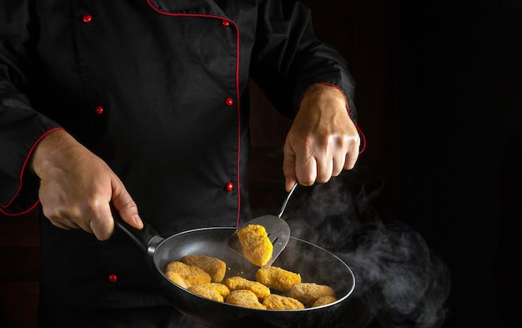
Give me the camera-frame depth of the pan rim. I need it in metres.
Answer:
1.03 m
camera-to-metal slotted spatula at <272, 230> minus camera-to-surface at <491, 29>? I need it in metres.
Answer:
-0.33 m
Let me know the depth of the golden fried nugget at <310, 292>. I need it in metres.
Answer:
1.17 m
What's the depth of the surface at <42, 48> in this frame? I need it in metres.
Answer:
1.27 m
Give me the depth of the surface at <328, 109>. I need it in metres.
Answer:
1.25 m
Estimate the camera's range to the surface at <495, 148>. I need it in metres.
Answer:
1.55 m
